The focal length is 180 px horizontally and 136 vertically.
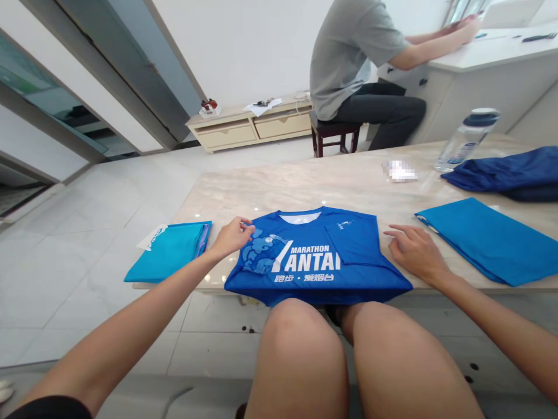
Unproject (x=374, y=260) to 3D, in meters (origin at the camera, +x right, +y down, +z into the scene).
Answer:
(0.232, 0.165, 0.447)

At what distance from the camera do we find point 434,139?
34.25 inches

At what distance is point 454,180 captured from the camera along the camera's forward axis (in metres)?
0.58

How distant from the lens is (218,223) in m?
0.66

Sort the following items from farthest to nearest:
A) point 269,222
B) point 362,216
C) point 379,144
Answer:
point 379,144, point 269,222, point 362,216

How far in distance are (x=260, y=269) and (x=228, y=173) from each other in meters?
0.66

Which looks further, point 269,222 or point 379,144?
point 379,144

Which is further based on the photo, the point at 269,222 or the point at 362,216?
the point at 269,222

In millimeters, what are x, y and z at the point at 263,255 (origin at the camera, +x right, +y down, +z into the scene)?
(-44, 175, 517)

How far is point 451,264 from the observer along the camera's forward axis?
1.377ft

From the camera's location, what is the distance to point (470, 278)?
0.39 m

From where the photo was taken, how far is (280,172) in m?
0.81

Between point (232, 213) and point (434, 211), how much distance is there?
24.76 inches

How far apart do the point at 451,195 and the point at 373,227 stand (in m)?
0.29

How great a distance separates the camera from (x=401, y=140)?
0.97 meters

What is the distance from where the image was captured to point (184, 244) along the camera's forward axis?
559mm

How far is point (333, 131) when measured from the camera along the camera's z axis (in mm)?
1137

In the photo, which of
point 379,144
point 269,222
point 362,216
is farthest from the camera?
point 379,144

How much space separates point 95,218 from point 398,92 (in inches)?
102.43

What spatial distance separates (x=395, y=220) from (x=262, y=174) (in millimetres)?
570

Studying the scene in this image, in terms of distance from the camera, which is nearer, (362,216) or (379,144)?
(362,216)

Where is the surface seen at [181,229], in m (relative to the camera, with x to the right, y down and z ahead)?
(-0.330, 0.092, 0.614)

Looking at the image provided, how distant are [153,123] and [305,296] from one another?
289.4cm
